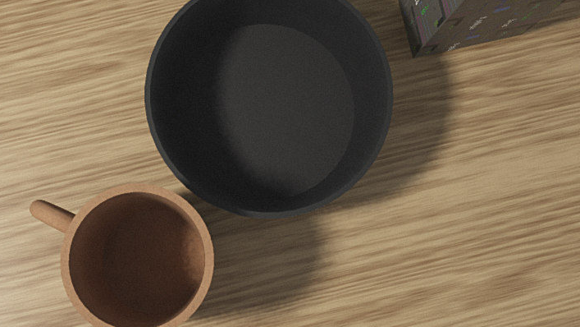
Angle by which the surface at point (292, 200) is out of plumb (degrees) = 21
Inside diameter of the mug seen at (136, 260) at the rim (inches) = 2.7
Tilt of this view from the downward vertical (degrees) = 7
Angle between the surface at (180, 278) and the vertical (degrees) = 90
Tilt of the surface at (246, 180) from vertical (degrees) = 90
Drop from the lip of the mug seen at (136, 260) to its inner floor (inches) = 3.8
